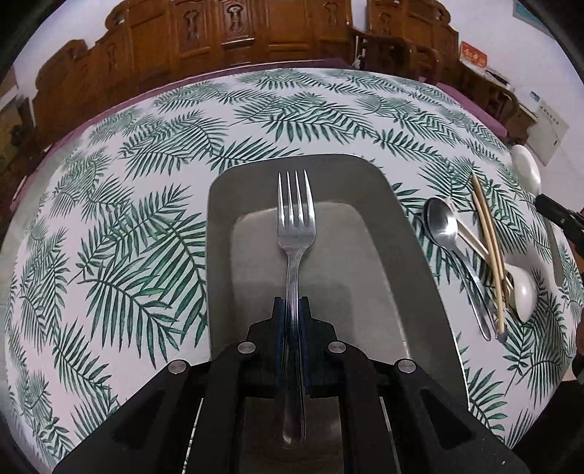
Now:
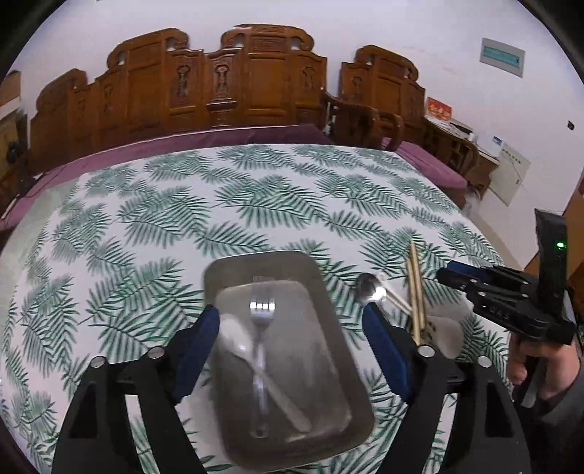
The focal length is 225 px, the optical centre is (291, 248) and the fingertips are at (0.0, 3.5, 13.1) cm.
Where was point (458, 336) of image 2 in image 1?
[530, 294]
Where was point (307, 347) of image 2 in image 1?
[365, 293]
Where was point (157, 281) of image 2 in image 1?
[157, 214]
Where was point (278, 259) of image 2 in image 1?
[318, 165]
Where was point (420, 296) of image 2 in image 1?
[494, 237]
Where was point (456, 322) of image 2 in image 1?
[527, 276]
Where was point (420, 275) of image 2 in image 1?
[489, 212]
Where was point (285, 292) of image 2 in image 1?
[330, 217]
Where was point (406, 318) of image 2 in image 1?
[481, 264]
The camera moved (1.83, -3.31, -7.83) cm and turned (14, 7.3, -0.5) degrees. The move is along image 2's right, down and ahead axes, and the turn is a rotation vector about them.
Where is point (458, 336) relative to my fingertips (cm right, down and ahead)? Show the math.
In image 1: (530, 294)
Lens distortion: too large to triangulate
Estimated depth ≈ 23.0 cm
Right of the camera ≈ 23.1 cm
Down from the camera ≈ 12.2 cm
From the fingertips = (right, down, depth) - fingertips = (23.1, 12.2, 23.0) - (0.0, 3.5, 13.1) = (23.1, 8.7, 9.9) cm
Between the fingers? no
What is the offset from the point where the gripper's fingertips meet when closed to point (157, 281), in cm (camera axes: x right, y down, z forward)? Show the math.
In image 1: (157, 214)
Lens distortion: too large to triangulate
Estimated depth ≈ 26.1 cm
Right of the camera ≈ -18.0 cm
Down from the camera ≈ 4.4 cm
From the fingertips = (right, down, depth) - fingertips = (-18.0, 4.4, 26.1) - (0.0, 3.5, 13.1) = (-18.0, 0.9, 13.0) cm
Between the fingers? no
